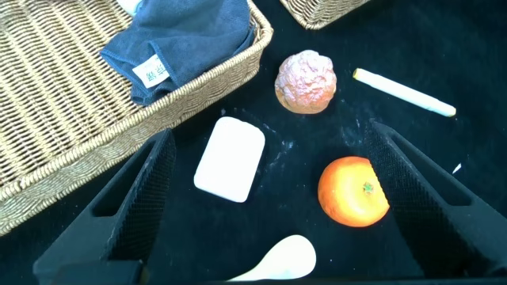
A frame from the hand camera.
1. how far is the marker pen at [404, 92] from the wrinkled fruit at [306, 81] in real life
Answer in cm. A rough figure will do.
17cm
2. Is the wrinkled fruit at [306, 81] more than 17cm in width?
No
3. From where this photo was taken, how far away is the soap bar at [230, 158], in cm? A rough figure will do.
27cm
